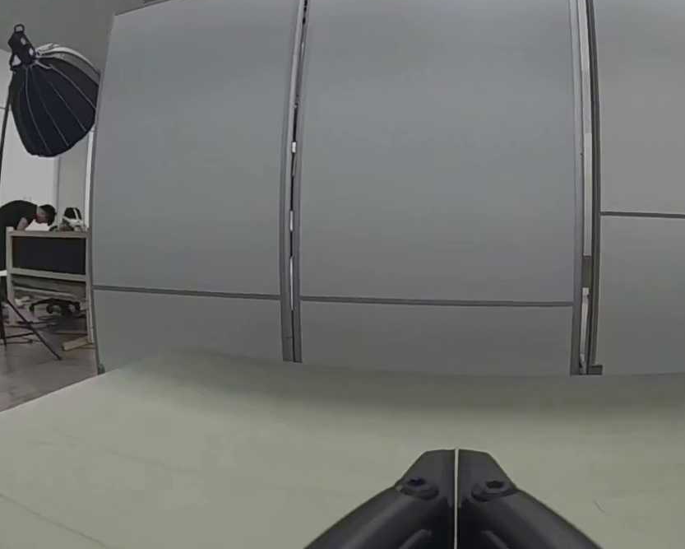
[INFO] which nearer the spot at (103, 355) or the spot at (354, 475): The spot at (354, 475)
[INFO] lens-to-spot at (208, 248) distance: 1.75 m
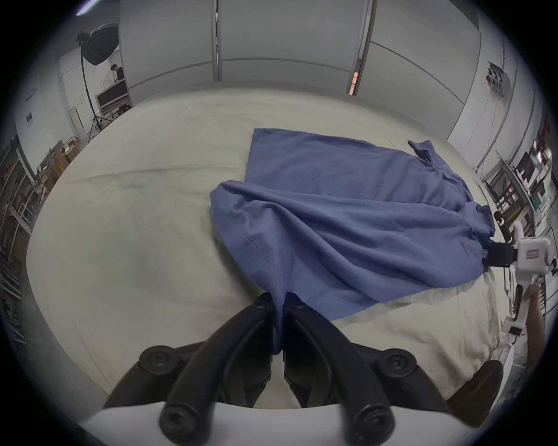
[INFO] which nearer the spot at (361, 167) or the spot at (271, 255): The spot at (271, 255)
[INFO] lens-to-spot at (226, 158) distance: 0.22 m
